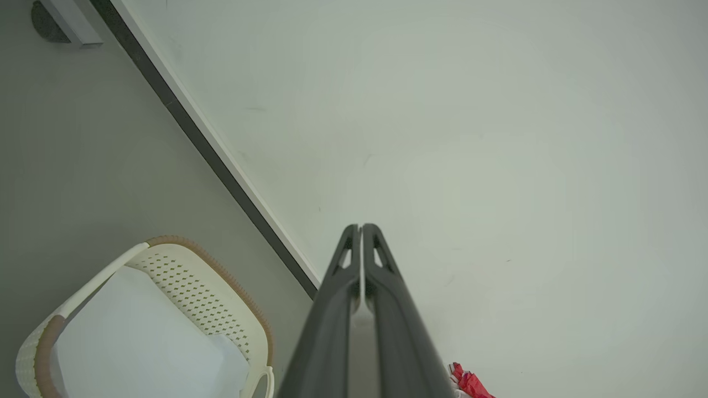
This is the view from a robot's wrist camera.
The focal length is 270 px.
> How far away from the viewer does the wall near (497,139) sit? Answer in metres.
I'd estimate 0.561 metres.
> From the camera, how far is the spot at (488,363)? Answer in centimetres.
Approximately 94.5 centimetres.
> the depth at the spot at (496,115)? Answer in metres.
Its depth is about 0.538 metres.
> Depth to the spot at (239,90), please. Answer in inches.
It's roughly 22.7 inches from the lens.
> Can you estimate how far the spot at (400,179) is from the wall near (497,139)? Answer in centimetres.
Around 21.9 centimetres, point to point.
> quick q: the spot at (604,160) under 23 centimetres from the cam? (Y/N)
N
